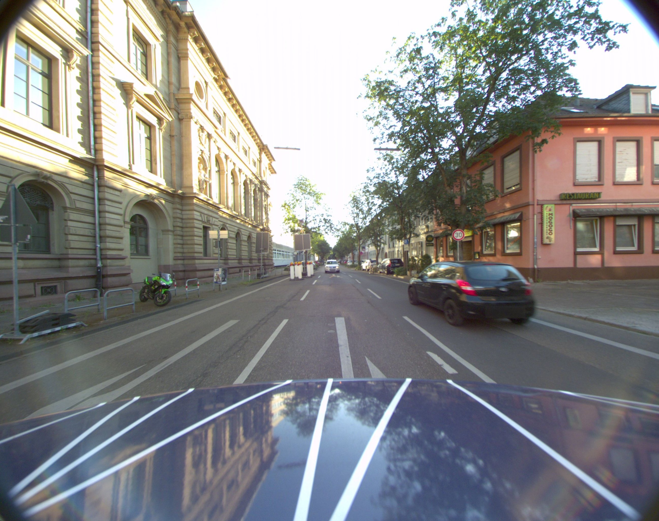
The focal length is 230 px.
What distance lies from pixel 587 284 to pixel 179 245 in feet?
74.2

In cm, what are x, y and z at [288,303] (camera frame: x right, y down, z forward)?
(-166, 159, 919)

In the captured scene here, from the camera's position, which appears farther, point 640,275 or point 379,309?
point 640,275

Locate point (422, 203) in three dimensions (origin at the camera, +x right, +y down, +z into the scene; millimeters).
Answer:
(5379, -3507, 13561)

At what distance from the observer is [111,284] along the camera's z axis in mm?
9973

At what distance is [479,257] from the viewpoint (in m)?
16.1

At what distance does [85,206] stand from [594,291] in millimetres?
21577

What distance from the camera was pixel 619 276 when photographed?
12.0 metres

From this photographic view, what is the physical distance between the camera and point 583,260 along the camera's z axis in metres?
12.1

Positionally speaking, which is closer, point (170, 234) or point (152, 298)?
point (152, 298)

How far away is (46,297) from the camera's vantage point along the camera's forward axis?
825 centimetres

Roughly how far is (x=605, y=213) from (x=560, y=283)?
4.14 meters

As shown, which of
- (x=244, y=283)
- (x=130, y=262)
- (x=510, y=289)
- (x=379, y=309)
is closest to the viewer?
(x=510, y=289)

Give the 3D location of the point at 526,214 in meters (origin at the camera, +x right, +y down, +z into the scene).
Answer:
(10.36, -2.56, 12.26)

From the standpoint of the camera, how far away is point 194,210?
14.7 metres

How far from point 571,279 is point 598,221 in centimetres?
336

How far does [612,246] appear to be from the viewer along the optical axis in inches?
474

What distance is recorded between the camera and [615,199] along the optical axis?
12.0 m

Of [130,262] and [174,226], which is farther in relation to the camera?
[174,226]

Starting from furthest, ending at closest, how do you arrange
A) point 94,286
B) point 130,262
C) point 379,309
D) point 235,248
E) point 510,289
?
point 235,248
point 130,262
point 94,286
point 379,309
point 510,289

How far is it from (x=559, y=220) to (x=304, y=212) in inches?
1071

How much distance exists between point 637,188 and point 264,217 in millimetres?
31013

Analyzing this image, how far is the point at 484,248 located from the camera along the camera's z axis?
15.9 meters
